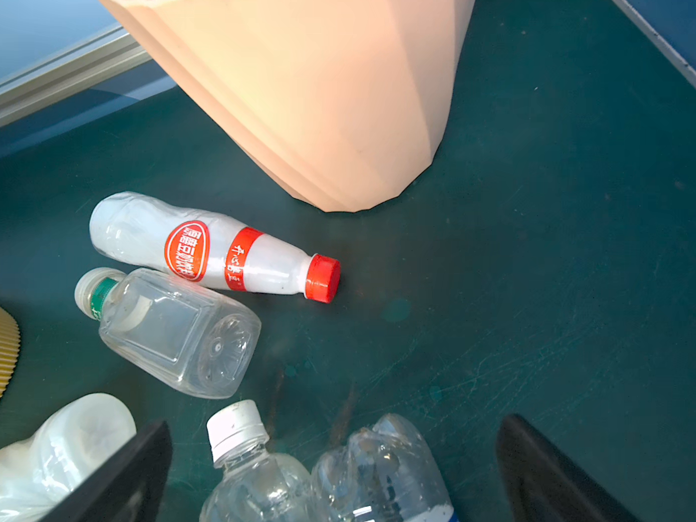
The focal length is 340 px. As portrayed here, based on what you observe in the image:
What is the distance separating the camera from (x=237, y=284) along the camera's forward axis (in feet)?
0.784

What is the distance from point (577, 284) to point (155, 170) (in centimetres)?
39.4

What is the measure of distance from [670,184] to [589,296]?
3.54 inches

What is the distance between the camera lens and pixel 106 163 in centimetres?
37.8

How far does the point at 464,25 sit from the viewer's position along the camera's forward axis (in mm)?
176

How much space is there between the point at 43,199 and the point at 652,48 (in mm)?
621

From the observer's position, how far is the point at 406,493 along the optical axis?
158mm

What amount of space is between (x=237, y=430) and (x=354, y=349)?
0.286ft

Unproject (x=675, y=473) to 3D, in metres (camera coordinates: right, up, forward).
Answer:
(0.157, -0.096, 0.180)

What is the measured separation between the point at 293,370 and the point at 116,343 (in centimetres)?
11.9

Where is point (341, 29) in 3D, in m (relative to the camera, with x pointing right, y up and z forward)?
(-0.003, 0.082, 0.124)

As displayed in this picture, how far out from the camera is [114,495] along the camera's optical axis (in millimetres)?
71

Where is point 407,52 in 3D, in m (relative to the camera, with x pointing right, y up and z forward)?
(0.025, 0.086, 0.146)

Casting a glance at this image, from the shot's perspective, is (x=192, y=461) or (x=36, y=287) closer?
(x=192, y=461)

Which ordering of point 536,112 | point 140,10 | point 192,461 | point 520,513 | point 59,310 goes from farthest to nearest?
point 59,310 > point 536,112 > point 192,461 > point 140,10 > point 520,513

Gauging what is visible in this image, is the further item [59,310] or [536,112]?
[59,310]

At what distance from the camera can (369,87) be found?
0.153 m

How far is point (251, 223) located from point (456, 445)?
0.717 ft

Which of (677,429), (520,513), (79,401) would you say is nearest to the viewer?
(520,513)

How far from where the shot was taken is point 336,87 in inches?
5.78

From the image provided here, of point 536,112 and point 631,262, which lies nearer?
point 631,262

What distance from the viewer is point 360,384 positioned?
0.227 meters

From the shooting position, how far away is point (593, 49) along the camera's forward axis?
0.278 m
